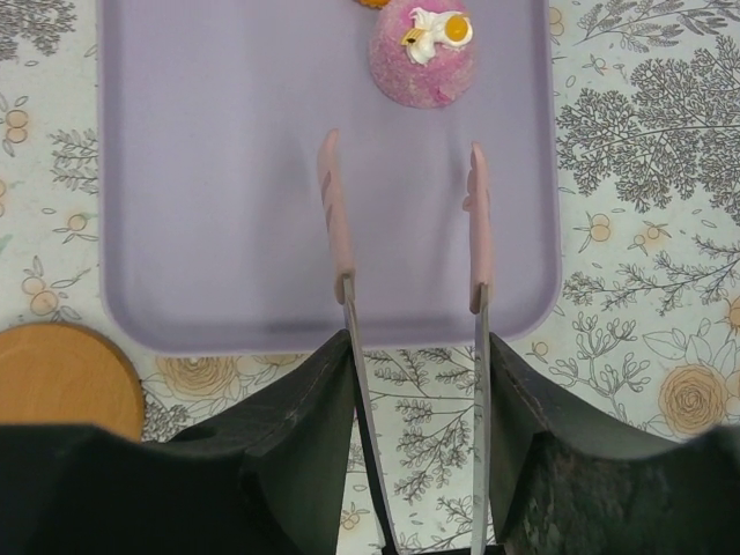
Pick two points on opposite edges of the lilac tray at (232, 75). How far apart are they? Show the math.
Real size ≈ 22.7 cm
Edge pixels: (102, 177), (555, 173)
Size in the image = √((555 - 102)² + (177 - 173)²) = 453 px
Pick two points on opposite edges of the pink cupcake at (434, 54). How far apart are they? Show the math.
Real size ≈ 5.1 cm
Edge pixels: (369, 54), (474, 54)
Size in the image = 474 - 369 = 105 px
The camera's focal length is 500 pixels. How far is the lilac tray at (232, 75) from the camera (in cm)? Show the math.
Distance from the camera = focal length · real size / size in the image = 500 · 22.7 / 453 = 25.1 cm
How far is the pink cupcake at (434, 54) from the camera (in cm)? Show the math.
Distance from the camera = focal length · real size / size in the image = 500 · 5.1 / 105 = 24.3 cm
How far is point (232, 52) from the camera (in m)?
0.251
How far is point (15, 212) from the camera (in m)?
0.241
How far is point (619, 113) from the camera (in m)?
0.272
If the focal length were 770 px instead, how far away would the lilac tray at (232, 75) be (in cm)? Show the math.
Distance from the camera = focal length · real size / size in the image = 770 · 22.7 / 453 = 38.6 cm
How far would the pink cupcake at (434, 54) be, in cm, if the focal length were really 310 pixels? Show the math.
Distance from the camera = focal length · real size / size in the image = 310 · 5.1 / 105 = 15.1 cm
